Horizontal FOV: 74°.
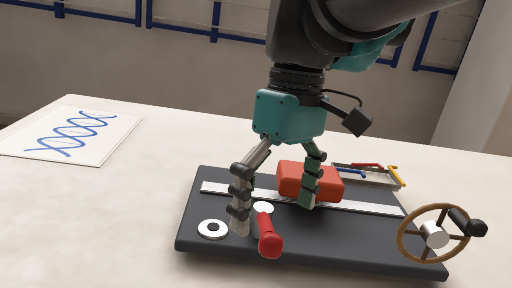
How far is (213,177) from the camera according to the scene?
76.3cm

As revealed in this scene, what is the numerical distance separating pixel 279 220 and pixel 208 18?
2.213 m

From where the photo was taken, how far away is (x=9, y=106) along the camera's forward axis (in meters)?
2.803

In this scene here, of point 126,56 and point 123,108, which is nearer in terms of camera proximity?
point 123,108

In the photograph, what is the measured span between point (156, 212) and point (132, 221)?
0.051m

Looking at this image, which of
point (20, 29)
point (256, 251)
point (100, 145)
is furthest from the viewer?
point (20, 29)

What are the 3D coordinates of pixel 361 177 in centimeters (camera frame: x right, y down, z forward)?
(27.0, 8.6, 87.4)

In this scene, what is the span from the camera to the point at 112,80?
2724mm

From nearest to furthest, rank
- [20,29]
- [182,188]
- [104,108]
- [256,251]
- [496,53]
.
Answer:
[256,251], [182,188], [104,108], [496,53], [20,29]

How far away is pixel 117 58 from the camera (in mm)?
2655

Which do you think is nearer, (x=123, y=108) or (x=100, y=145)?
(x=100, y=145)

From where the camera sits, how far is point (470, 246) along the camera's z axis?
2.423 feet

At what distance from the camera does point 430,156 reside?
120.4 centimetres

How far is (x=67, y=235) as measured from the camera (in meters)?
0.583

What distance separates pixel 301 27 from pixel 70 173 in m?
0.695

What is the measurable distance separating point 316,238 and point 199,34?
219.4cm

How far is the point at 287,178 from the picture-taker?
0.659 metres

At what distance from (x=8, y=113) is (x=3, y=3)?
0.845m

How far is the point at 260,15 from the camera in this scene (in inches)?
99.87

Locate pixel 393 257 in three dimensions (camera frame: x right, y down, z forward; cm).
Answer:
(24.4, 20.2, 60.5)

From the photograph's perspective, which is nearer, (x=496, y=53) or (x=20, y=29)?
(x=496, y=53)

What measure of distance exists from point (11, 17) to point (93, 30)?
596 millimetres

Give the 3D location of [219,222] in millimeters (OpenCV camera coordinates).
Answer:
(-65, 141, 611)
